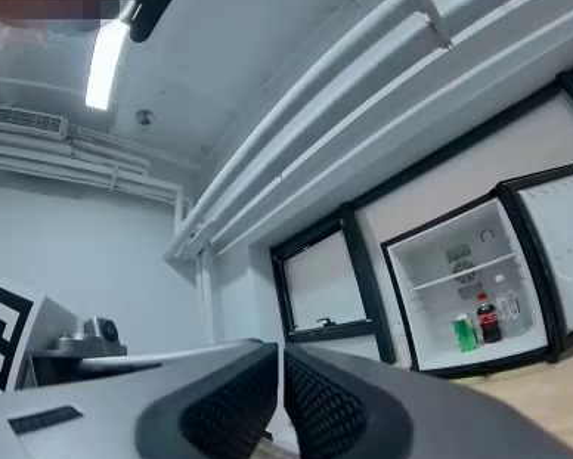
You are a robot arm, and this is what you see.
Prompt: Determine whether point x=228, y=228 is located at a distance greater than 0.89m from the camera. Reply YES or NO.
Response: YES.

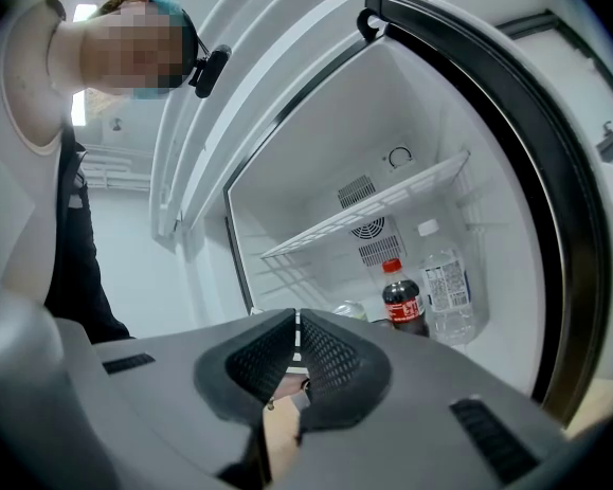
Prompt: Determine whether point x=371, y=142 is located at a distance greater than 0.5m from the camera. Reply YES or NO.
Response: NO.

